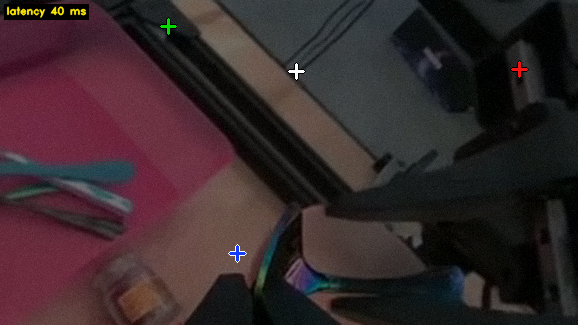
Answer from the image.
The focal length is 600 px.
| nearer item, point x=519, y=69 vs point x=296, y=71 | Point x=519, y=69 |
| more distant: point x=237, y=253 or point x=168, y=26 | Point x=168, y=26 |
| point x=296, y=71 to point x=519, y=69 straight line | 2320 mm |
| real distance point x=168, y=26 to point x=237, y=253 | 253 mm |
